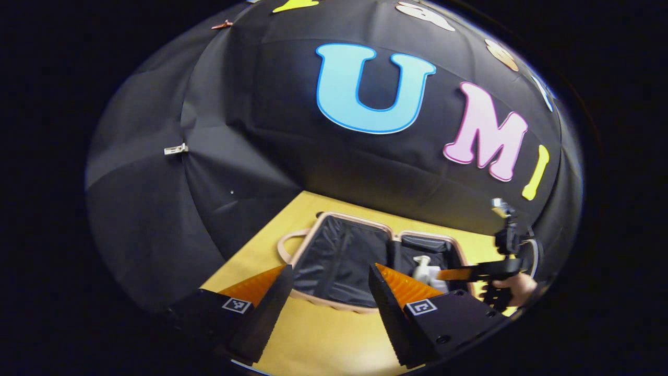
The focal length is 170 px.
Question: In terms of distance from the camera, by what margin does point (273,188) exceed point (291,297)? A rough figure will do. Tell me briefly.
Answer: 377 millimetres behind.

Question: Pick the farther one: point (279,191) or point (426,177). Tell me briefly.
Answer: Point (279,191), I'd say.

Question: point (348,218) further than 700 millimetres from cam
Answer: no

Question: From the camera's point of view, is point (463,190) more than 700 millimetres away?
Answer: no

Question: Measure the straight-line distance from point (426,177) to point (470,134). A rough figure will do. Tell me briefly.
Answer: 230 millimetres

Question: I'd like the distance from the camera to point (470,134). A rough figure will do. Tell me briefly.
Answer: About 355 millimetres from the camera.

